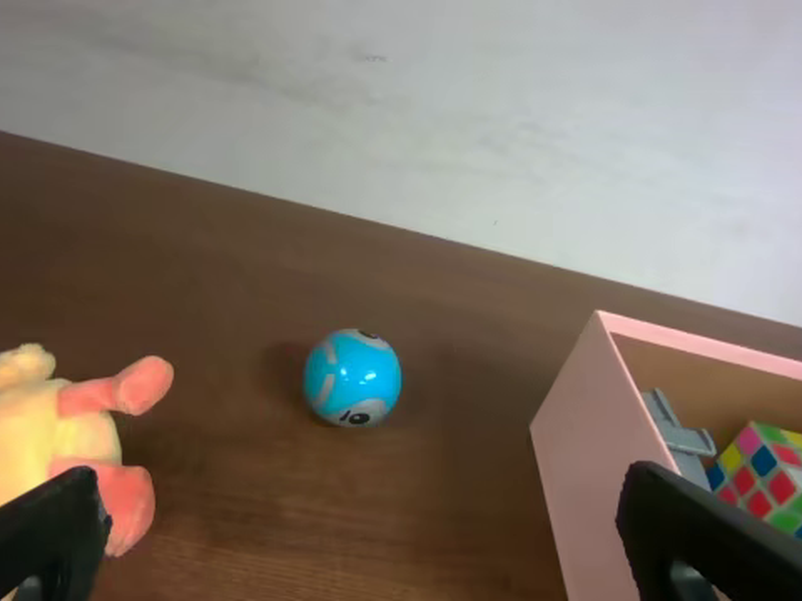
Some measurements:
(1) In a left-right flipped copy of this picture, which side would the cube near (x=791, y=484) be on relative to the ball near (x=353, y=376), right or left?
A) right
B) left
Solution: B
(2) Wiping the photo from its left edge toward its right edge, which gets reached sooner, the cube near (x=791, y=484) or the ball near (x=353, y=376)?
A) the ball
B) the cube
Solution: A
